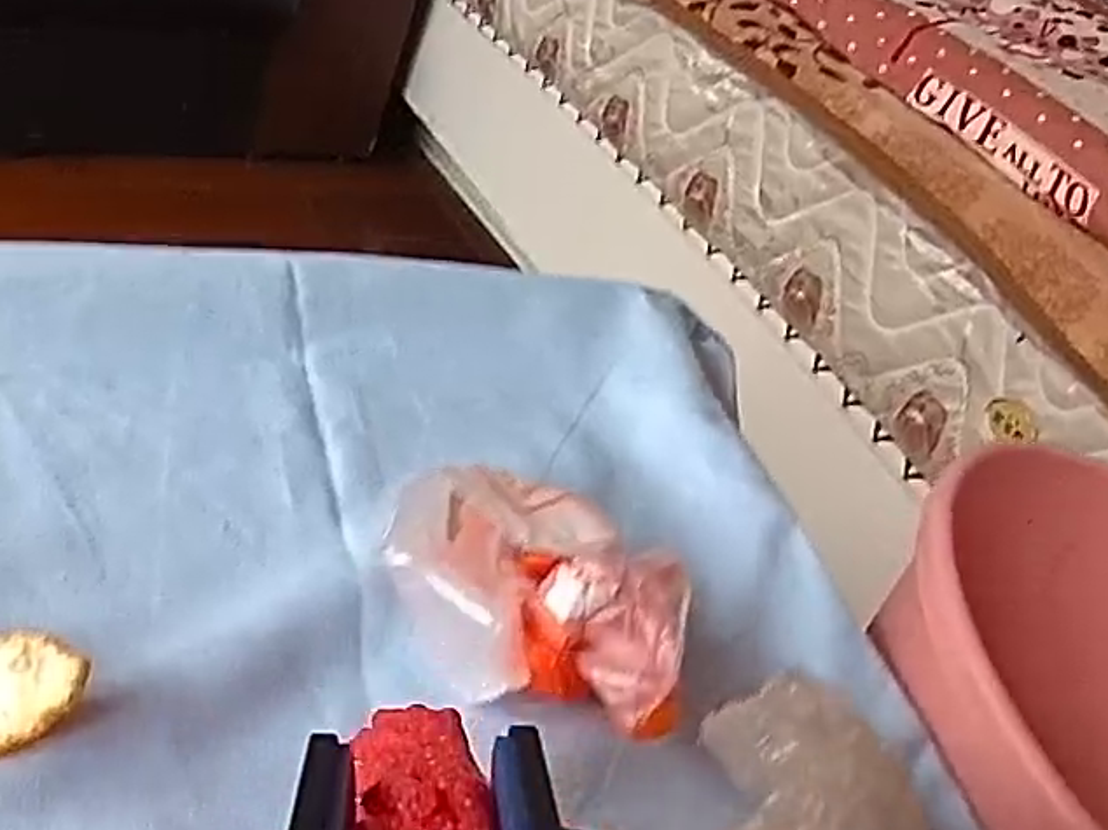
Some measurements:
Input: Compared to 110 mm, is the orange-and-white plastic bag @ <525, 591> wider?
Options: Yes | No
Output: No
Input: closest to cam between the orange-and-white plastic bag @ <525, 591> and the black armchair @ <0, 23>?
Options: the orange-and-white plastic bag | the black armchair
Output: the orange-and-white plastic bag
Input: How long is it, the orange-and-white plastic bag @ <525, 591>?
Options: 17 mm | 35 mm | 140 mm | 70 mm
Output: 70 mm
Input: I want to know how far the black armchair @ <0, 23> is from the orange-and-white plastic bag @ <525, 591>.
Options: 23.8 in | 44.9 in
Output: 44.9 in
